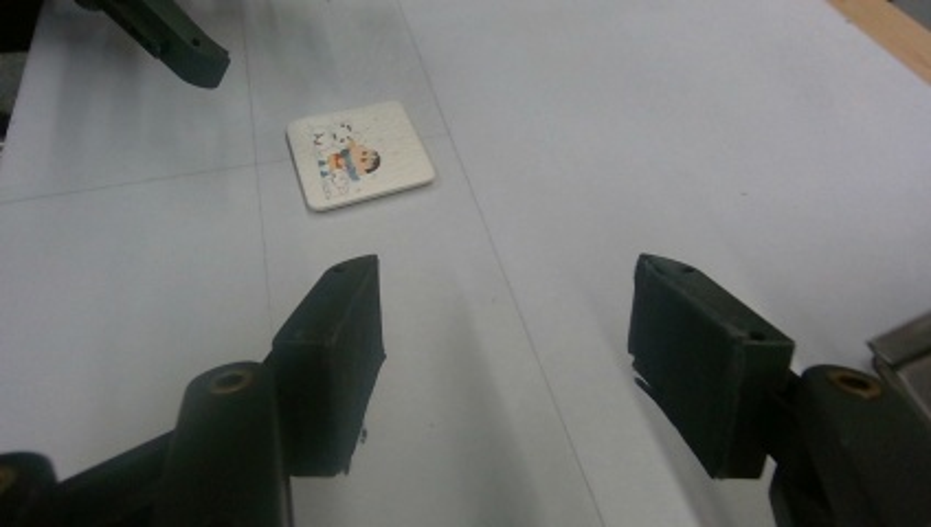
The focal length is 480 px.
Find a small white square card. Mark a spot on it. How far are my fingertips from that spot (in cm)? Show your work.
Where the fingertips would meet: at (502, 290), depth ≈ 11.2 cm
Small white square card: at (356, 148), depth ≈ 22.0 cm
Forward = object depth − fingertip depth = 22.0 − 11.2 = 10.8 cm
Right of the fingertips ≈ -5.9 cm
Down from the fingertips ≈ -5.9 cm
Distance = √(forward² + right² + down²) = √(10.8² + (-5.9)² + (-5.9)²) = 13.6 cm
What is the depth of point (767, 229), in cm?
21.8
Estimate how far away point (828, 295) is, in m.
0.20
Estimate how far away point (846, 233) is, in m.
0.22
